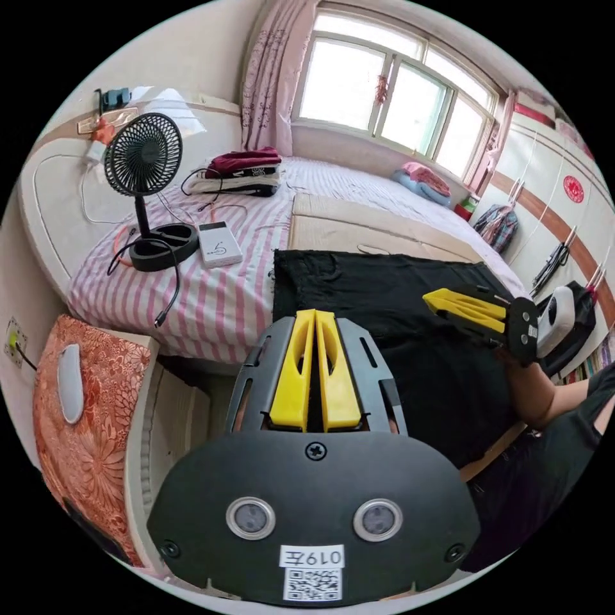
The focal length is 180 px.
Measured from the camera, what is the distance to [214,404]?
79.2cm

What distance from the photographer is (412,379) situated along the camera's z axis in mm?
302

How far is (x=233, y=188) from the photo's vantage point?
2.425 feet

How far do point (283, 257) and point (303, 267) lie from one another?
5.6 cm

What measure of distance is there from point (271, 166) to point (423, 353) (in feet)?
3.19

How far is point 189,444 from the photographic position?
0.46 meters

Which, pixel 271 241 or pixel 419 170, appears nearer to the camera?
pixel 271 241

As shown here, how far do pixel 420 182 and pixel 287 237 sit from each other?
2.44 meters

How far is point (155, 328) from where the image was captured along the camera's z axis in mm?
336

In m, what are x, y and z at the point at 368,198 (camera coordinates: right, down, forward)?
(0.430, -0.842, 1.146)

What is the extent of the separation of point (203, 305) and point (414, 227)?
3.626ft

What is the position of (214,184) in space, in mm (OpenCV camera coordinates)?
(-481, -640, 694)

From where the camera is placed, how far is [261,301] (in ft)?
1.28

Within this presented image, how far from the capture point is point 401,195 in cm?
153.2

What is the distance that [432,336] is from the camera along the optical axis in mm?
363

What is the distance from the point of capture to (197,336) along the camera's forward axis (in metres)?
0.36

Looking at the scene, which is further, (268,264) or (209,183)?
(209,183)

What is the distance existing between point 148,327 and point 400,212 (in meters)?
1.53

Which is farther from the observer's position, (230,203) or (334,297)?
(230,203)

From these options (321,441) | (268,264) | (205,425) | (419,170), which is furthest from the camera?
(419,170)

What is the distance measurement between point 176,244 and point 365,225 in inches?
28.67

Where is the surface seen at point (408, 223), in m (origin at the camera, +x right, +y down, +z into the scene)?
(0.575, -0.514, 0.891)

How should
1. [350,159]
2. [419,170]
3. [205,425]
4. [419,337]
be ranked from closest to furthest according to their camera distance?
1. [419,337]
2. [205,425]
3. [419,170]
4. [350,159]
